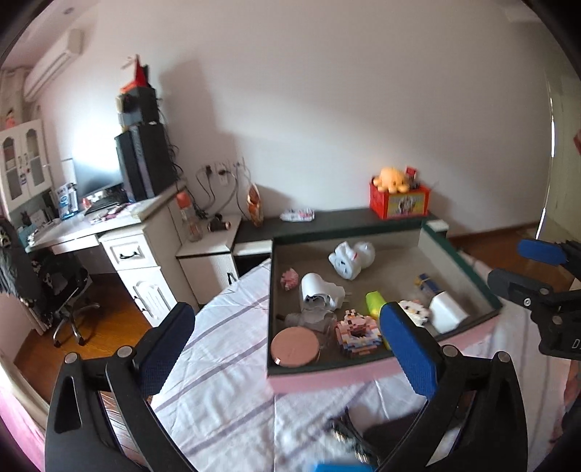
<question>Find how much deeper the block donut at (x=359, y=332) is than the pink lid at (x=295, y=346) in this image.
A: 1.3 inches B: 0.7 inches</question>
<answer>A</answer>
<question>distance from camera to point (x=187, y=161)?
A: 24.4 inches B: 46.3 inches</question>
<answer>B</answer>
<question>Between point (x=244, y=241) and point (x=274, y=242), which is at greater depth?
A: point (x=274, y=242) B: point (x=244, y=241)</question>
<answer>B</answer>
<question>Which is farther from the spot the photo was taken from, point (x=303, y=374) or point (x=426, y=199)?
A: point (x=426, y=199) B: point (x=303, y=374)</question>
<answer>A</answer>
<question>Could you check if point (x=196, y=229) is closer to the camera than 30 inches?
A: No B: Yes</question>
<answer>A</answer>
